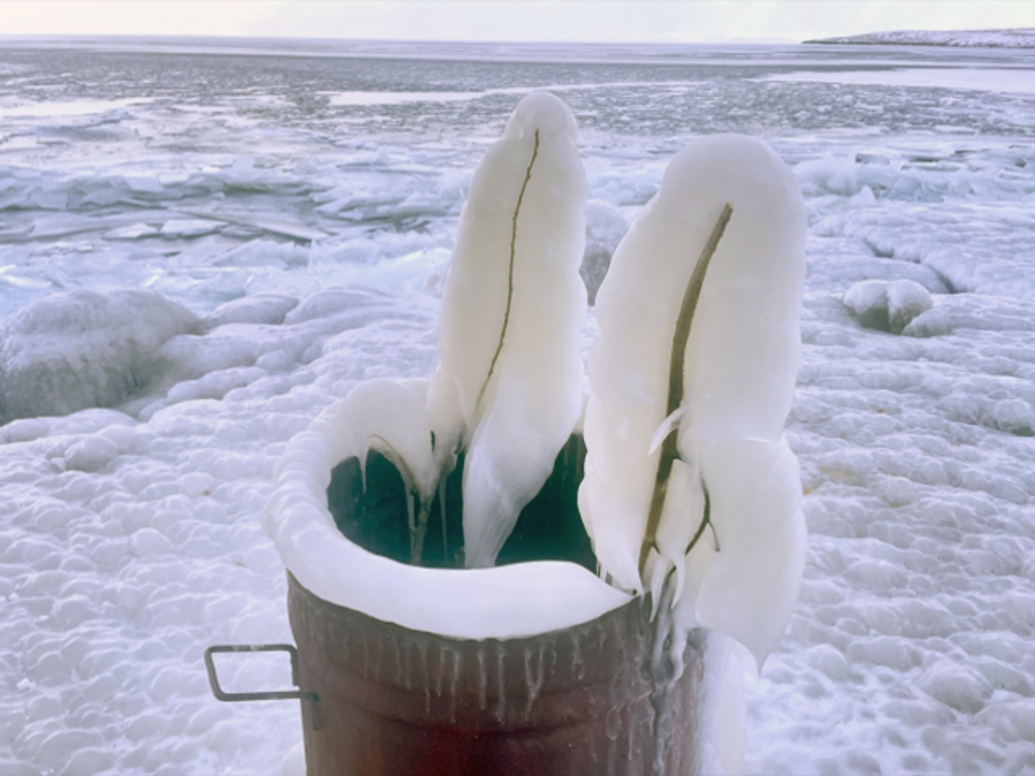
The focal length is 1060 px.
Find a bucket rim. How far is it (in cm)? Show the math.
Pixel: (414, 584)
Edges: (266, 503), (592, 619)
Size in pixels = sqrt((592 - 266)^2 + (619 - 503)^2) = 346 px
True size: about 40.5 cm
Depth = focal length * true size / size in pixels = 1060 * 40.5 / 346 = 124.1 cm
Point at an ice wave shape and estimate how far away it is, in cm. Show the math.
Pixel: (715, 392)
Edges: (696, 624), (710, 139)
Size in pixels = sqrt((710 - 696)^2 + (624 - 139)^2) = 485 px
True size: about 54.6 cm
Depth = focal length * true size / size in pixels = 1060 * 54.6 / 485 = 119.3 cm
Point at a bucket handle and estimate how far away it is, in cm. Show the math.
Pixel: (261, 694)
Edges: (206, 658), (319, 700)
Size in pixels = sqrt((319 - 206)^2 + (700 - 658)^2) = 121 px
True size: about 15.6 cm
Depth = focal length * true size / size in pixels = 1060 * 15.6 / 121 = 136.7 cm
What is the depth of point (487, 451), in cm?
153.5
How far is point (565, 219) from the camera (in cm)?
146.9
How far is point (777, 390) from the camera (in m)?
1.17
